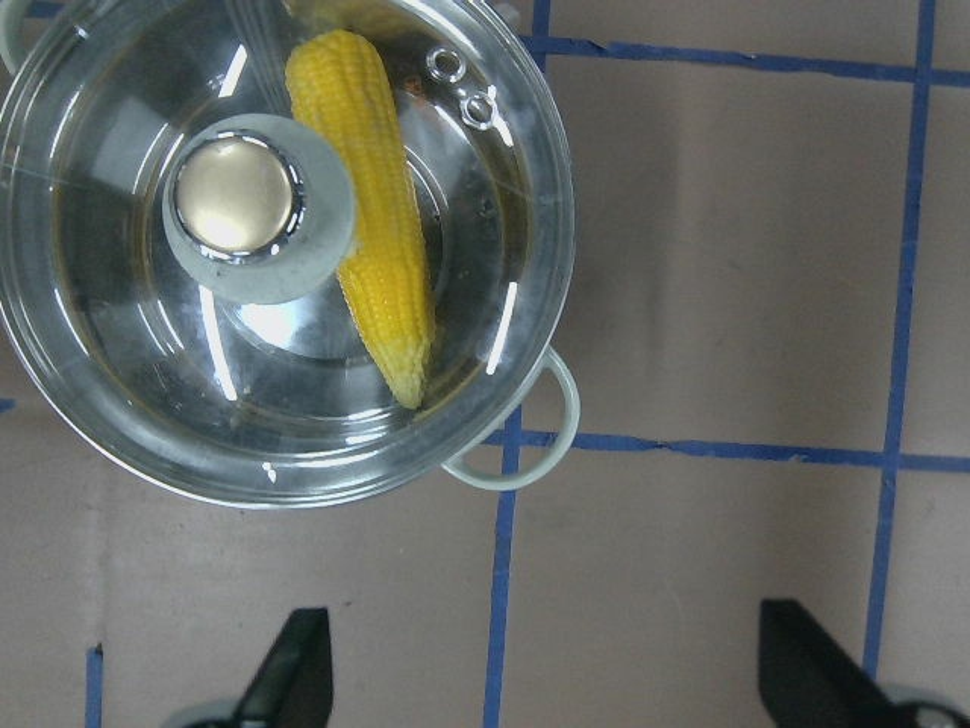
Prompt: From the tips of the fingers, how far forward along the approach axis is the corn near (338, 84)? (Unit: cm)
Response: 18.3 cm

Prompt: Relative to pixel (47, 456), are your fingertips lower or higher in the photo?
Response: Lower

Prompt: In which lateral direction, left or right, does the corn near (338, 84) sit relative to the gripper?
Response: Left

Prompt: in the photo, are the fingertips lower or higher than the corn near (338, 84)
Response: Lower

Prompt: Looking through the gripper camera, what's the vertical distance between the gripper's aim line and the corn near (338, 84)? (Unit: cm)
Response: Up by 16.7 cm

